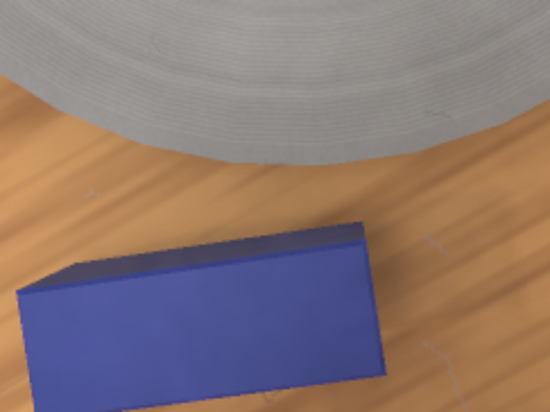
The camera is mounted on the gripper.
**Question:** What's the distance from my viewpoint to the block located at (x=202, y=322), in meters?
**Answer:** 0.132m or so.

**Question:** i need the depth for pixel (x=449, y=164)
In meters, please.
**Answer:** The camera is 0.156m from pixel (x=449, y=164).

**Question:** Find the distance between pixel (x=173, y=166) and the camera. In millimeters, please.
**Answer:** 161mm from the camera.

